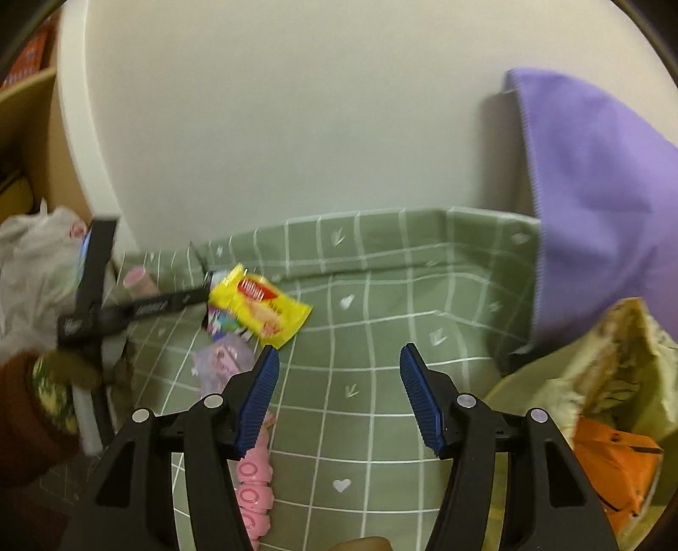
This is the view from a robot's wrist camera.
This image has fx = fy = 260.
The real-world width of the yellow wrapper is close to 6.0 cm.
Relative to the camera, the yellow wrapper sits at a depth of 30.7 cm.
